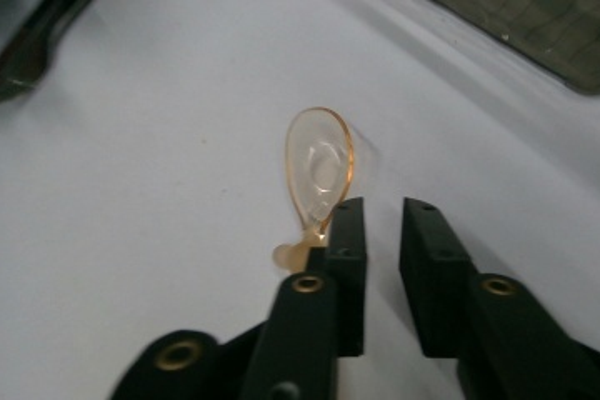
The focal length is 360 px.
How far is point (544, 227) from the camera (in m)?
0.121
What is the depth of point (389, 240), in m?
0.128
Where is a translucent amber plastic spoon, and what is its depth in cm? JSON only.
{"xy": [319, 140], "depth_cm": 15.1}
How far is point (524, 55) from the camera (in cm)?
14.8
